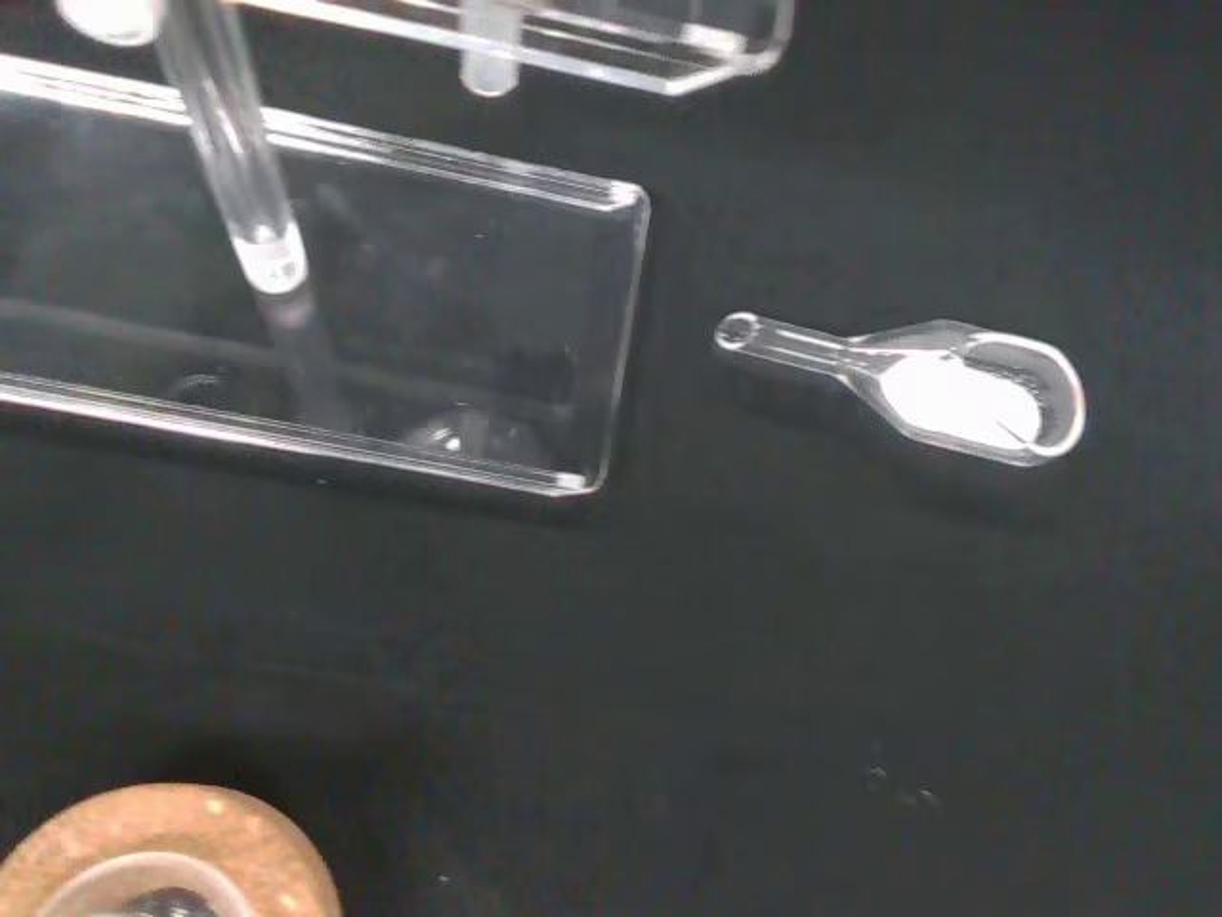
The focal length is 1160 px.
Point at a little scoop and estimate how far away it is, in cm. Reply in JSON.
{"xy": [995, 396], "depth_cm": 34.1}
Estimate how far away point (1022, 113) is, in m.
0.38
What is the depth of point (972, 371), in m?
0.34
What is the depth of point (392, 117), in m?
0.35
